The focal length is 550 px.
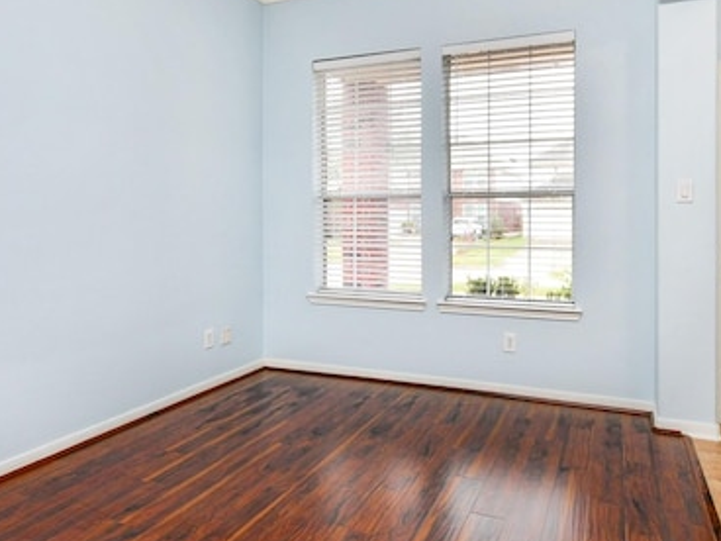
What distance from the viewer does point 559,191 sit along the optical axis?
3532 millimetres

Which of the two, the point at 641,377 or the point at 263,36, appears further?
the point at 263,36

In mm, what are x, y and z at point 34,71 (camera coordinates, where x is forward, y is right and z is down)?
(2712, -1603, -988)

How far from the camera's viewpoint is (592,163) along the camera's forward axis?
3.41m

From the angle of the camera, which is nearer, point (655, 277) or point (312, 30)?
point (655, 277)

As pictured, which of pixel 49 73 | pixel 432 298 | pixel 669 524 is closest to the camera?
pixel 669 524

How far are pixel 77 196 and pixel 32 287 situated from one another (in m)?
0.52

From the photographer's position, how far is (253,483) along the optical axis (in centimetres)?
264

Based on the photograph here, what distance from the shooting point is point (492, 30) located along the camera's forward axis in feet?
11.8

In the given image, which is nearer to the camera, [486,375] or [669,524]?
[669,524]

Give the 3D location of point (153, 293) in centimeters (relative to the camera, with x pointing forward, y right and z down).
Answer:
(349, -128, 13)

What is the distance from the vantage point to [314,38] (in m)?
4.16

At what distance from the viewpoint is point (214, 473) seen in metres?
2.76

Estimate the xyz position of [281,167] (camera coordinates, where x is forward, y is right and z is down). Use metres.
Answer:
(4.38, -0.63, -0.84)

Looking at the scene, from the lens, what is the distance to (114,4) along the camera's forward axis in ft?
10.2

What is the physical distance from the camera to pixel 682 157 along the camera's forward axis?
3.02 m

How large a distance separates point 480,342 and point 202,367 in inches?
77.1

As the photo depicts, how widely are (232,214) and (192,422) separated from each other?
4.97ft

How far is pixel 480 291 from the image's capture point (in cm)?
387

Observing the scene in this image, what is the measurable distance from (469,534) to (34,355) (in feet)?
7.32

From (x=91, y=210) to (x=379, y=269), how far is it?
2015 mm

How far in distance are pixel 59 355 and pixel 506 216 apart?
2818mm

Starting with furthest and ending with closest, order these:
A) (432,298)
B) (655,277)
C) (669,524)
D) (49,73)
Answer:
(432,298) → (655,277) → (49,73) → (669,524)
